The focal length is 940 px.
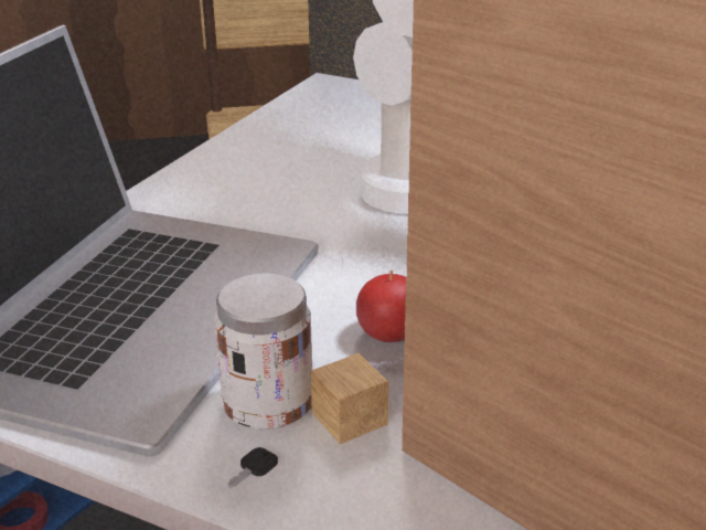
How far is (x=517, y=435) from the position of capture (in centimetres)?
63.9

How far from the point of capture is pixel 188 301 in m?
0.914

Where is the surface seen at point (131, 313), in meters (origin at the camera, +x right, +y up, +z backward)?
(-0.210, -0.046, -0.897)

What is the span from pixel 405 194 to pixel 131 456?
46.9 cm

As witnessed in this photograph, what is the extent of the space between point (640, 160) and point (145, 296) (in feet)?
1.847

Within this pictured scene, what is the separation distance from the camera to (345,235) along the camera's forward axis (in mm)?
1052

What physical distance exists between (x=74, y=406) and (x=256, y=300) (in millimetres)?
183

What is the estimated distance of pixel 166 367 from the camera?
2.701 ft

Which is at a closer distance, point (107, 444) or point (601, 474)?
point (601, 474)

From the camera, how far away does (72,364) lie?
32.49 inches

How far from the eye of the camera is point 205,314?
0.895 meters

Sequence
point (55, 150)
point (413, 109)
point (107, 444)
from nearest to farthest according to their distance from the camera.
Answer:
1. point (413, 109)
2. point (107, 444)
3. point (55, 150)

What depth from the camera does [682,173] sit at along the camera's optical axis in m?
0.478

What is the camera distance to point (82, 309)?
902 millimetres

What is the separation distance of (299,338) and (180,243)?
324mm

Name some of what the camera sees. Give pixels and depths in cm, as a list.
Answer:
- jar (264, 350): 72.2 cm
- key (255, 465): 72.7 cm
- cube (350, 398): 73.4 cm
- laptop (54, 262): 96.4 cm

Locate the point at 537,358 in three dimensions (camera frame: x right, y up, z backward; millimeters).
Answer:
(118, -60, -599)
